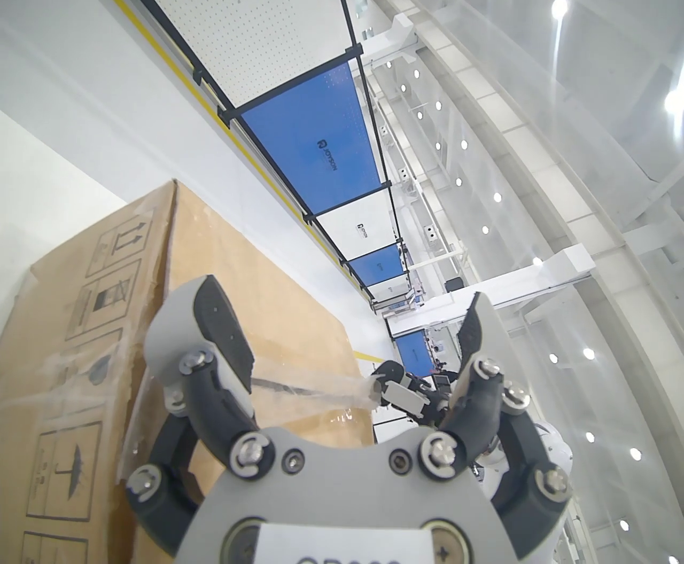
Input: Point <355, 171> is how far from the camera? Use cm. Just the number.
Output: 265.3
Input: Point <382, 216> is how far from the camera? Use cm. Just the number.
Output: 333.8
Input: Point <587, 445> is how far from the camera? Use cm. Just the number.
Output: 546.1
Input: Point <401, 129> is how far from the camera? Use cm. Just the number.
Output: 781.5
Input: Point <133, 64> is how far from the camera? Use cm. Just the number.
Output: 118.6
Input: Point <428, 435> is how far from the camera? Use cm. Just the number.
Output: 6.4
